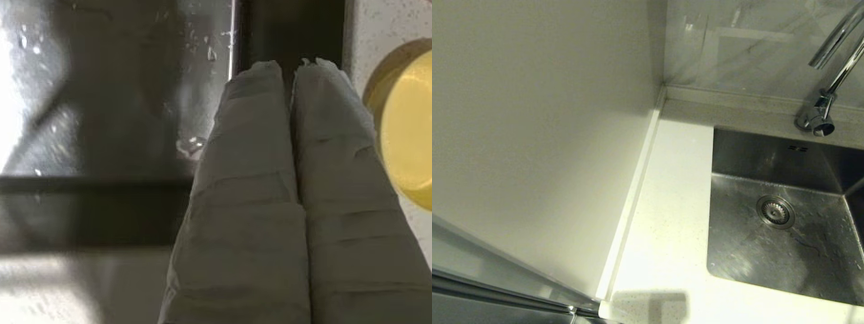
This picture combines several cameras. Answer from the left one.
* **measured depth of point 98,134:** 0.604 metres
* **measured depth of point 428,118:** 0.457 metres
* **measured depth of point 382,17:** 0.446 metres
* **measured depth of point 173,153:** 0.625 metres
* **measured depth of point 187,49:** 0.621 metres
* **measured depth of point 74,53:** 0.594 metres
